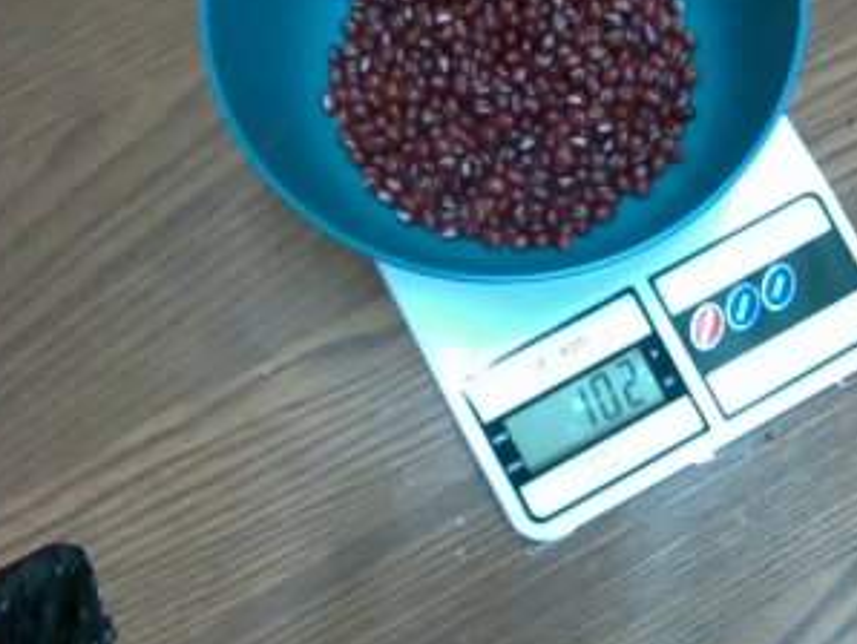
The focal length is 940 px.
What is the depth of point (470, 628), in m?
0.318
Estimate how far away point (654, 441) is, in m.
0.316
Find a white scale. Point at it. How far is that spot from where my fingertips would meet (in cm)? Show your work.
Where the fingertips would meet: at (552, 600), depth ≈ 9.5 cm
White scale: at (619, 366), depth ≈ 31.8 cm
Ahead = object depth - fingertip depth = 31.8 - 9.5 = 22.3 cm
Right of the fingertips ≈ 2.1 cm
Down from the fingertips ≈ -0.1 cm
Total distance = √(ahead² + right² + down²) = √(22.3² + 2.1² + (-0.1)²) = 22.4 cm
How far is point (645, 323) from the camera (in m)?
0.320
